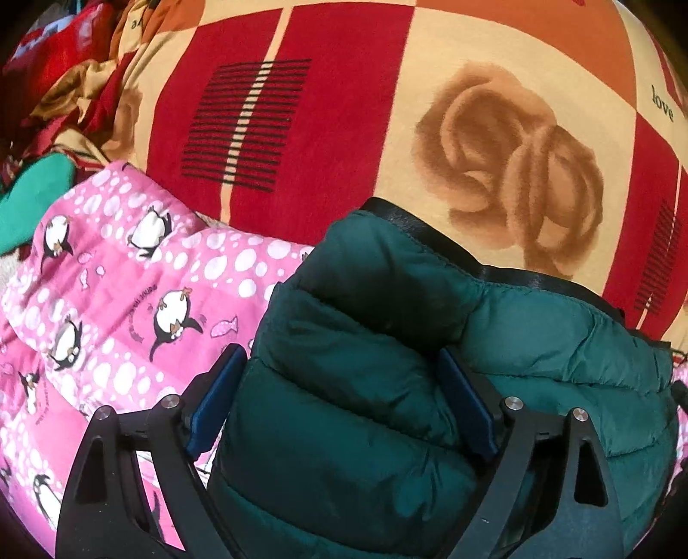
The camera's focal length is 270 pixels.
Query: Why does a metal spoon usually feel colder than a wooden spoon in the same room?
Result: Metal conducts heat away from the hand more quickly than wood does.
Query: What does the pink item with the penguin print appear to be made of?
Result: Soft woven fabric
Query: Taking 23 cm as the threshold, is the dark green quilted puffer jacket @ (386, 343) beyond it from the camera? Yes or no?
Result: no
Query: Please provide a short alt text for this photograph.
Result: A two-fingered gripper reaches toward a dark green quilted item lying among colourful patterned fabrics.
Query: Quick one: depth of the spot at pixel (410, 281)? Measure in cm.
Result: 10.5 cm
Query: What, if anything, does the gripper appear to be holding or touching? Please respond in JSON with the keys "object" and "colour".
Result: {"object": "quilted padded garment", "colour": "dark green"}
